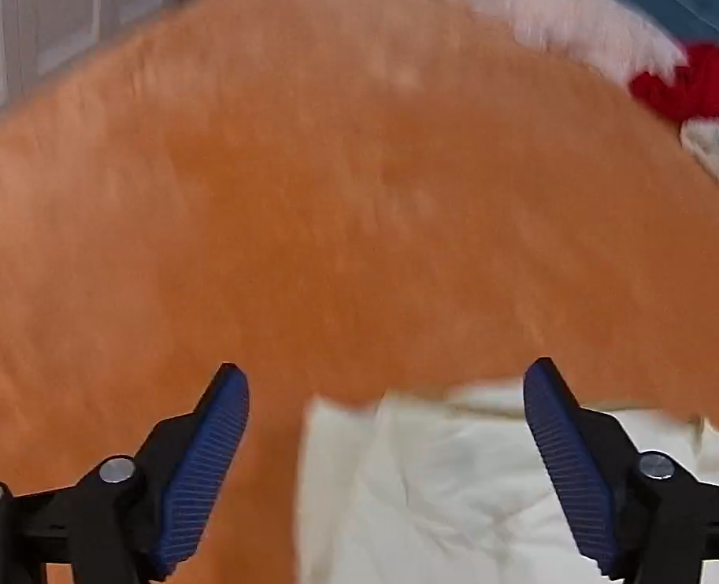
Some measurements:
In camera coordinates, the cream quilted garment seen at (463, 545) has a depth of 262 millimetres.
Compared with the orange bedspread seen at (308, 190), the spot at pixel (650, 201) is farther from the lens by 245 millimetres.
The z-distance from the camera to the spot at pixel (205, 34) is 611 millimetres.
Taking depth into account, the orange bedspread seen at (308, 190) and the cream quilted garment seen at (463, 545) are 339 millimetres apart.
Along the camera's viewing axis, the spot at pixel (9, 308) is 282 millimetres out.
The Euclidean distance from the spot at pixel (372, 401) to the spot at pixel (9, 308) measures 271 millimetres.
